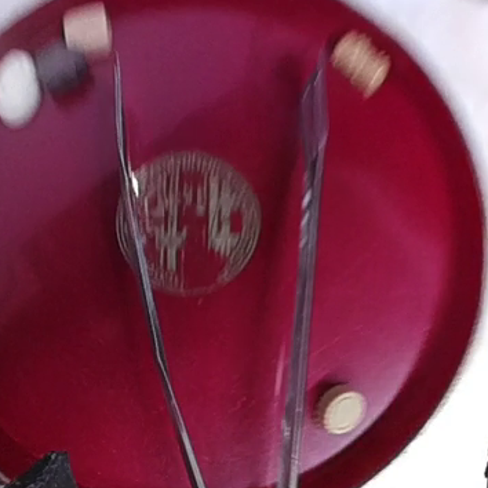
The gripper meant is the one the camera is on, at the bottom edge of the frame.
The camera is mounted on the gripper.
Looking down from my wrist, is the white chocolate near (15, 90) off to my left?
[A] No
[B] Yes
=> [B] Yes
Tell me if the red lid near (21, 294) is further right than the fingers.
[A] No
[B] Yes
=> [A] No
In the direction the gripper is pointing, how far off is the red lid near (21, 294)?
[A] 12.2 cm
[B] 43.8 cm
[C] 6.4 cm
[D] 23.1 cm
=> [A] 12.2 cm
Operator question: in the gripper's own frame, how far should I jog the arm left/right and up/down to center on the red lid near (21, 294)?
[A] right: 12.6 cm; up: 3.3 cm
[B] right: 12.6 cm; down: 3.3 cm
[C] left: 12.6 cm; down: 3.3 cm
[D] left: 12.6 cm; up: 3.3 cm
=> [C] left: 12.6 cm; down: 3.3 cm
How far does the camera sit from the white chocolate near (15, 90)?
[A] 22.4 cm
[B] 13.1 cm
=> [A] 22.4 cm
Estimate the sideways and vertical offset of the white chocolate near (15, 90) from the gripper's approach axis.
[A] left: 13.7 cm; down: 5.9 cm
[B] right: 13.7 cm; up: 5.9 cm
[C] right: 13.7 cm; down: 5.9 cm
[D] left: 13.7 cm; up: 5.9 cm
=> [D] left: 13.7 cm; up: 5.9 cm
